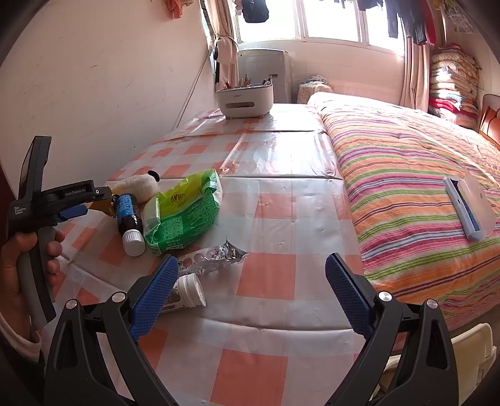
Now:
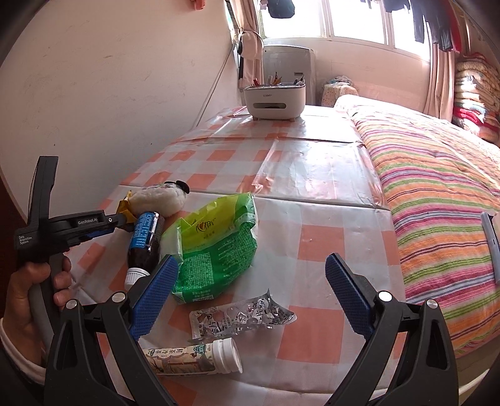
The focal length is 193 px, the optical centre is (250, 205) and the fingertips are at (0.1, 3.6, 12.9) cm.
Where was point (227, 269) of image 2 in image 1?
[193, 223]
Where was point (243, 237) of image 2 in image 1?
[206, 198]
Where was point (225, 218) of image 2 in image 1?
[194, 189]
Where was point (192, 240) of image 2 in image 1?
[168, 209]
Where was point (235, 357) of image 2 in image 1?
[198, 290]
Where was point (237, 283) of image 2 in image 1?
[203, 238]
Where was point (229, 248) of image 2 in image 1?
[196, 209]
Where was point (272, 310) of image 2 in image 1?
[230, 254]
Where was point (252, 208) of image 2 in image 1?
[214, 178]
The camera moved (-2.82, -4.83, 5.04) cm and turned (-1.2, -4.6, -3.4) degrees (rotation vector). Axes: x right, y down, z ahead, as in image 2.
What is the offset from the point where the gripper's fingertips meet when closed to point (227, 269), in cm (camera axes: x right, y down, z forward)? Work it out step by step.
Same point in image 1: (193, 223)
Lens distortion: small
With the camera's turn undone = (193, 223) rotated by (1.2, 4.6, 3.4) degrees = (209, 216)
Shift in y = 216 − 269 = -53 px
Pixels from centre = 216 − 205 = 11 px
Depth = (focal length × move down − pixels from centre × move ahead) / shift = (193 × (-4.83) − 11 × 5.04) / (-53) = (-932.19 − 55.44) / (-53) = -987.63 / (-53) = 18.6 cm
Right of the camera ≈ -2.4 cm
Down from the camera ≈ 6.5 cm
Offset = (right, down, depth) − fingertips = (-2.4, 6.5, 18.6) − (0.1, 3.6, 12.9) = (-2.5, 2.9, 5.7) cm
Between the fingers? no
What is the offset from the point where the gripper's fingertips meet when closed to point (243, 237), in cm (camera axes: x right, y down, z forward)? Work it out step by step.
Same point in image 1: (206, 198)
Lens distortion: small
With the camera's turn undone = (206, 198) rotated by (1.2, 4.6, 3.4) degrees = (223, 192)
Shift in y = 192 − 237 = -45 px
Pixels from centre = 192 − 205 = -13 px
Depth = (focal length × move down − pixels from centre × move ahead) / shift = (193 × (-4.83) − (-13) × 5.04) / (-45) = (-932.19 − (-65.52)) / (-45) = -866.67 / (-45) = 19.3 cm
Right of the camera = (x − centre x) × depth / focal length = (243 − 250) × 19.3 / 193 = -0.7 cm
Down from the camera = (y − centre y) × depth / focal length = (237 − 205) × 19.3 / 193 = 3.2 cm
Offset = (right, down, depth) − fingertips = (-0.7, 3.2, 19.3) − (0.1, 3.6, 12.9) = (-0.8, -0.4, 6.4) cm
Between the fingers? no
